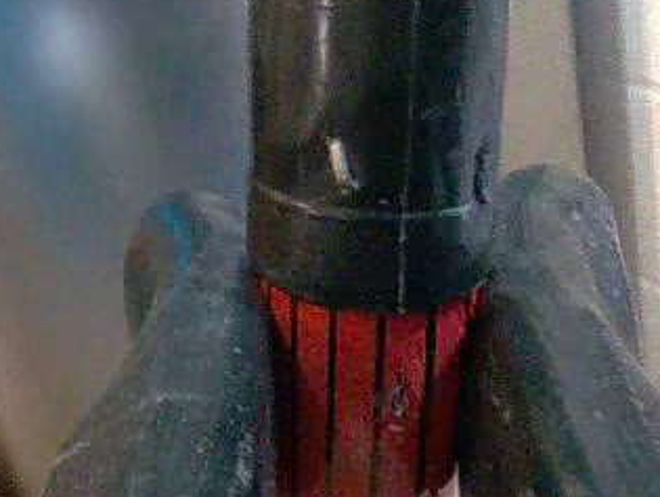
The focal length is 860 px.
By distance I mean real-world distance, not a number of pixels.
* **line length point (x=591, y=380) to point (x=520, y=273):** 1.6 cm
* **viewer distance to point (x=520, y=273):** 8.0 cm
* **real distance point (x=231, y=389) to point (x=164, y=412):** 0.6 cm
* **point (x=591, y=380) distance to camera:** 6.6 cm
* **straight-line distance point (x=374, y=254) to point (x=443, y=57):** 1.7 cm
